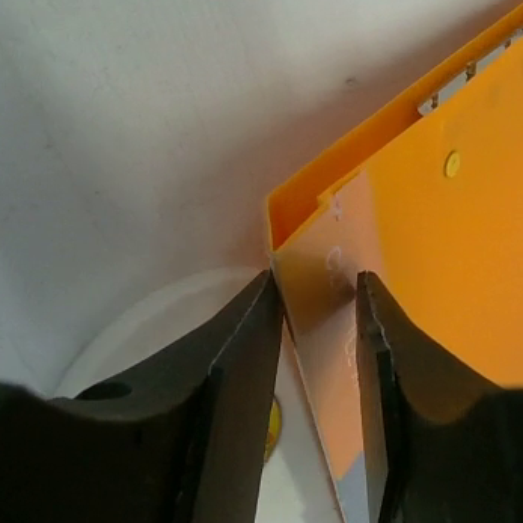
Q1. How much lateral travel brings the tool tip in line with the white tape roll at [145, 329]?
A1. Probably 4.9 cm left.

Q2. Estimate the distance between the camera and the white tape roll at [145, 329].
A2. Roughly 16.4 cm.

